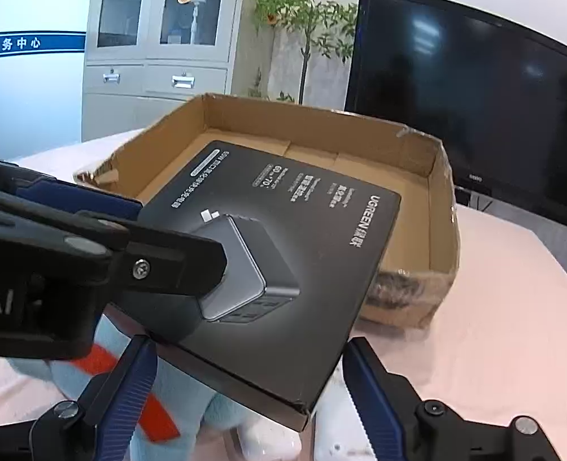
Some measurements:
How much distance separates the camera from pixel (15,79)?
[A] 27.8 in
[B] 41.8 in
B
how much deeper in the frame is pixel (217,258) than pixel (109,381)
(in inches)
1.1 in
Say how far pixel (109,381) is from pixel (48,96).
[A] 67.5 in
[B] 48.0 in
A
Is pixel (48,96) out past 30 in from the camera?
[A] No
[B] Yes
B
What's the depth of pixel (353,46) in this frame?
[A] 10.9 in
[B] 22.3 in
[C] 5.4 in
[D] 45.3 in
D
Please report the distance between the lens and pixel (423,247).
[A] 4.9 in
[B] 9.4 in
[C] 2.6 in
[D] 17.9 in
D
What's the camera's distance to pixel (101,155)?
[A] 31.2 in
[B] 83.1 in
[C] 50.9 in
A
